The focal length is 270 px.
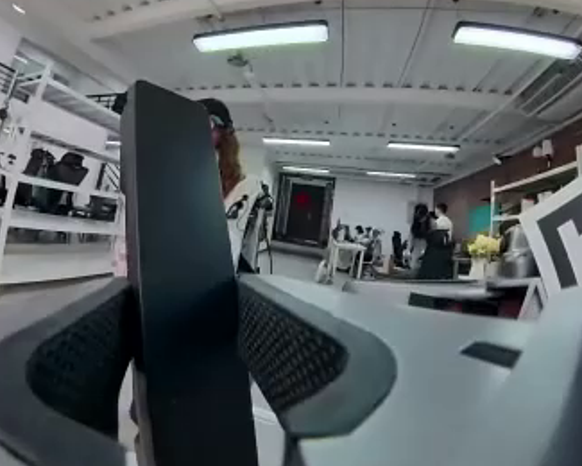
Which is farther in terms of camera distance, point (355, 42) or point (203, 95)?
point (203, 95)

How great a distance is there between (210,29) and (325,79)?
5.452ft

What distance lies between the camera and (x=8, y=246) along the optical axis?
1714mm

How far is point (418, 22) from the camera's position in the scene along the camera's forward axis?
204.8 centimetres

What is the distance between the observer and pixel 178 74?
3151mm

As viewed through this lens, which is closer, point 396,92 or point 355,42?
point 355,42

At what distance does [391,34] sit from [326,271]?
168.88 inches

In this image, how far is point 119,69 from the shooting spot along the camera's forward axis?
8.174ft

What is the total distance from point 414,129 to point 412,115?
686mm

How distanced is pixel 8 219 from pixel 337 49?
3.47 meters

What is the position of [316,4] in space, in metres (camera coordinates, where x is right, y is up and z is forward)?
(0.379, 1.859, 1.870)

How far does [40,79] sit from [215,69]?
231.1cm

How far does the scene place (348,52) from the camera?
8.635ft

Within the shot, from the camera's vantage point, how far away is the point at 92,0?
1447 millimetres

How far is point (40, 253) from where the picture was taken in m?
2.01

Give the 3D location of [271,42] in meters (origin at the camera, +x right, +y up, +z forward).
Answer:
(-0.054, 1.527, 1.896)

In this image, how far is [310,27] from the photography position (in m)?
1.72

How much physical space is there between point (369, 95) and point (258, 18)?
189.2cm

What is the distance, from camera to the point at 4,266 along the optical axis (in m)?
1.46

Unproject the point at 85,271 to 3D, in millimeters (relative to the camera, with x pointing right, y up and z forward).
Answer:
(-1918, -507, 2192)
